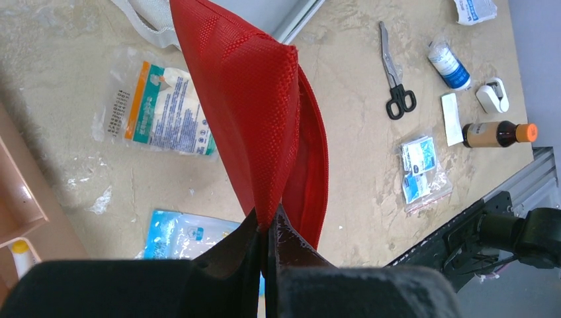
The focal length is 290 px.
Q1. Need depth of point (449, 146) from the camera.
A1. 49.9 centimeters.

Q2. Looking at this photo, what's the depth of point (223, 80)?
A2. 9.1 centimeters.

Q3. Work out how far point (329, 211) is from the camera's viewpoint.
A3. 39.5 centimeters.

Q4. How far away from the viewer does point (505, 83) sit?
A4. 57.0 centimeters.

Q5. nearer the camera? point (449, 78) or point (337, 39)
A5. Point (337, 39).

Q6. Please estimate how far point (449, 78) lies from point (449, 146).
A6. 11.6 centimeters.

